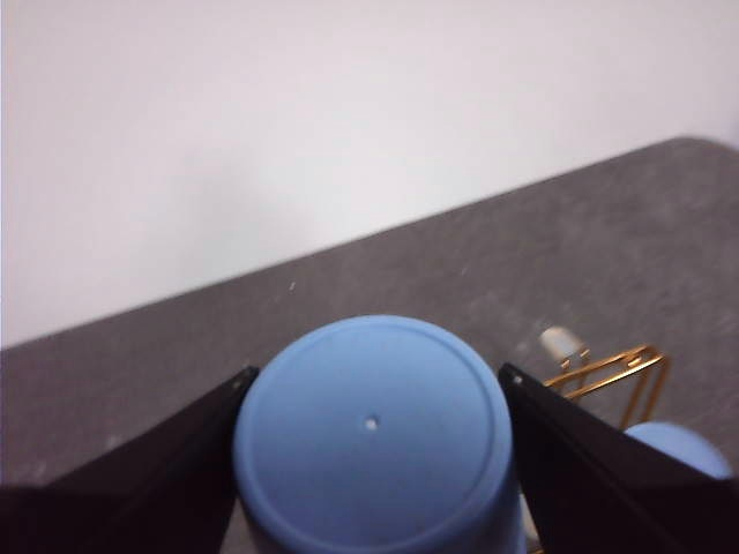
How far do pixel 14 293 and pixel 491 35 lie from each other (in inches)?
25.00

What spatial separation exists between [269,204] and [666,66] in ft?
2.01

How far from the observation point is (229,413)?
0.11m

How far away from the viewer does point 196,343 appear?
61.7cm

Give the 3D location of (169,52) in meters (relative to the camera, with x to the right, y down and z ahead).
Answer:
(-0.207, -0.223, 0.521)

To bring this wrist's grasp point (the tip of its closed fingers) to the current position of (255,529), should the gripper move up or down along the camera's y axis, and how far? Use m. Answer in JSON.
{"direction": "down", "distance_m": 0.018}

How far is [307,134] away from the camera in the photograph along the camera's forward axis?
2.052 feet

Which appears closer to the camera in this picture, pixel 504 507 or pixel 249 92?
pixel 504 507

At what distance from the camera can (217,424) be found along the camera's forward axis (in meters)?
0.10

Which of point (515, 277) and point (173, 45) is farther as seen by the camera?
point (515, 277)

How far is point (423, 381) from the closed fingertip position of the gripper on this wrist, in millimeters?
27

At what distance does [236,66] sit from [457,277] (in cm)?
35.6

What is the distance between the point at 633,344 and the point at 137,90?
1.889 ft

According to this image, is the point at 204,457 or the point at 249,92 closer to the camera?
the point at 204,457

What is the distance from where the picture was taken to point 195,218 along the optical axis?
0.63 m

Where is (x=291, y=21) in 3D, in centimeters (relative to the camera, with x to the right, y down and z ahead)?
(-9.0, -26.6, 54.6)

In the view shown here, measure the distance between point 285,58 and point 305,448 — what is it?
544 millimetres

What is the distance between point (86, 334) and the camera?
2.117ft

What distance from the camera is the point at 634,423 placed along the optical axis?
0.49 m

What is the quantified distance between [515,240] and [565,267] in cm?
8.1

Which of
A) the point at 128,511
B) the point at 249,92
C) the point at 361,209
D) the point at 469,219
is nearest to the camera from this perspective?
the point at 128,511

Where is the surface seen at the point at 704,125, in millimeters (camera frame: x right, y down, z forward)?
(544, -255, 877)

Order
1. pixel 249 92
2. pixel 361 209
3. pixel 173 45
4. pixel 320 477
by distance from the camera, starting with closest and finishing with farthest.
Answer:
pixel 320 477, pixel 173 45, pixel 249 92, pixel 361 209

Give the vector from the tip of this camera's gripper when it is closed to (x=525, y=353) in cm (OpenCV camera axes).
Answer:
(15.9, 5.5, 43.2)

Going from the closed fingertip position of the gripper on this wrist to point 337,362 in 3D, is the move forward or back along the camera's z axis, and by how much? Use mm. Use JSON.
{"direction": "back", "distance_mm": 20}

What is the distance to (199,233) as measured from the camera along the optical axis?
0.65 m

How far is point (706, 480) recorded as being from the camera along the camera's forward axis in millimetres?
75
